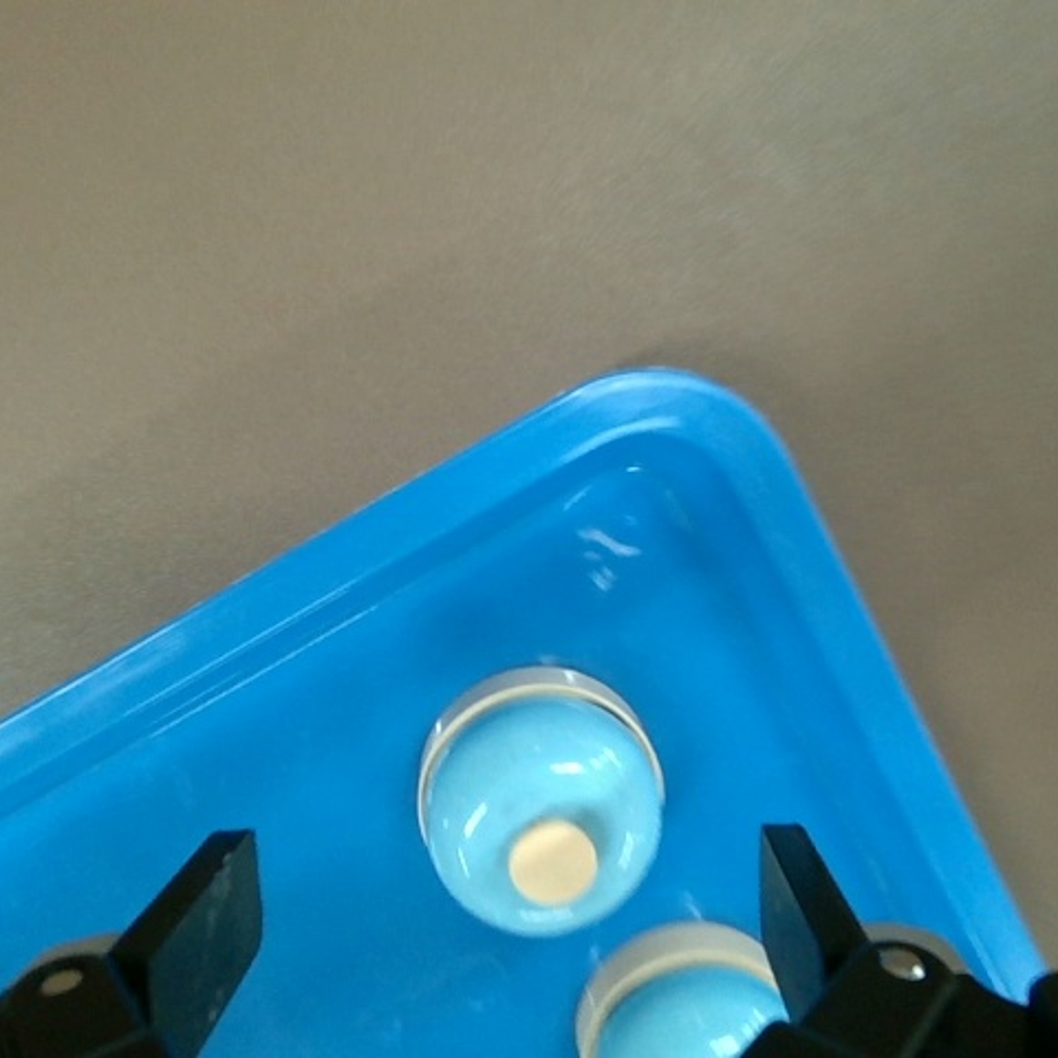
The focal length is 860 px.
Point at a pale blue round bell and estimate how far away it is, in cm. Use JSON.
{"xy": [541, 801], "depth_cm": 19.2}
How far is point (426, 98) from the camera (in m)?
0.205
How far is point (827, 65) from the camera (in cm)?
21.4
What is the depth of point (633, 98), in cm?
21.0
